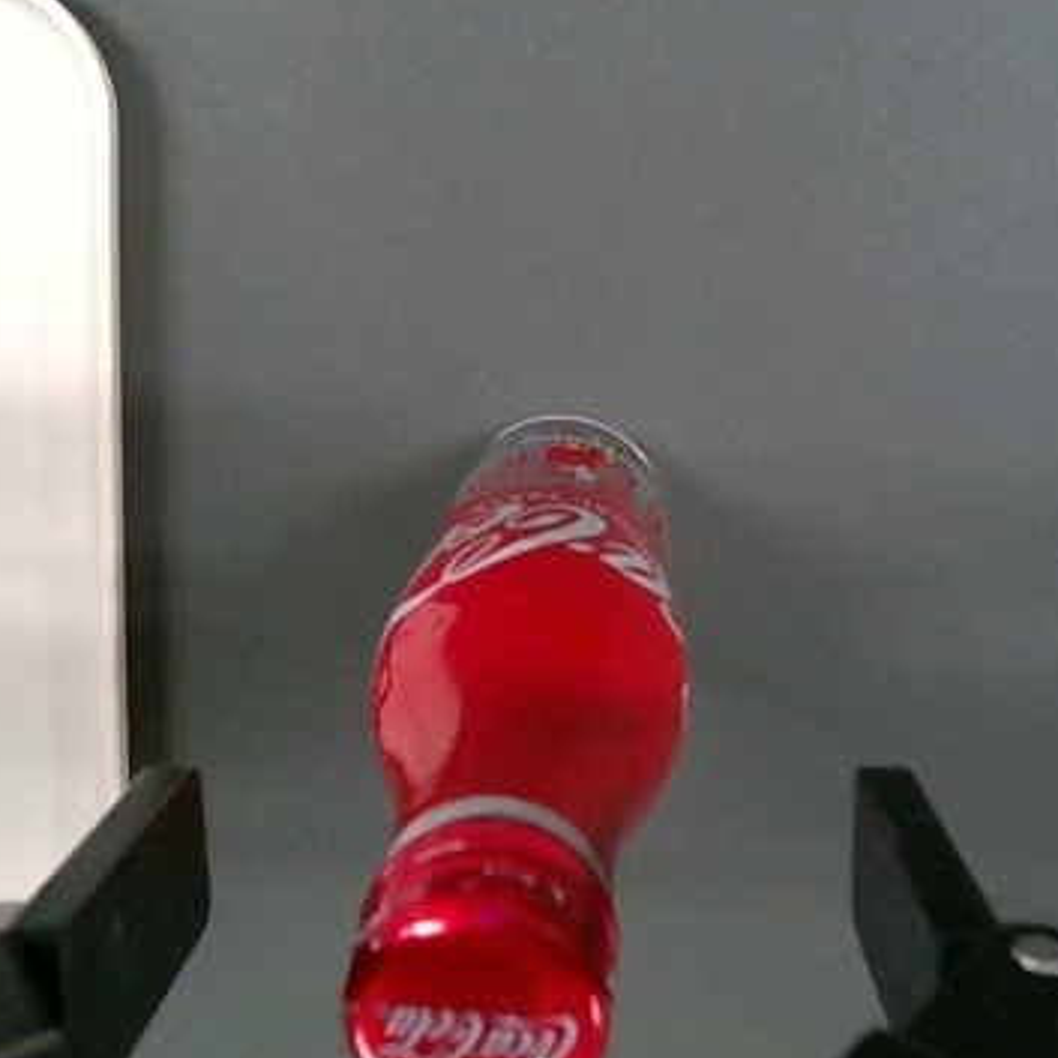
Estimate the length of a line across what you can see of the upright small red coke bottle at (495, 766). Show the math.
Actual size ≈ 4.1 cm
Endpoints: (377, 756), (664, 782)
Size in the image = √((664 - 377)² + (782 - 756)²) = 288 px
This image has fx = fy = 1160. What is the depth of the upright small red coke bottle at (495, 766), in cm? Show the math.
Depth = focal length · actual size / size in the image = 1160 · 4.1 / 288 = 16.5 cm
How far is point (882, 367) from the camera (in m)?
0.286
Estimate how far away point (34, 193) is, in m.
0.274
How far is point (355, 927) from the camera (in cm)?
30.8
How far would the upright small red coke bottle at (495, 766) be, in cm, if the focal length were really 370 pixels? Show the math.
Depth = focal length · actual size / size in the image = 370 · 4.1 / 288 = 5.3 cm
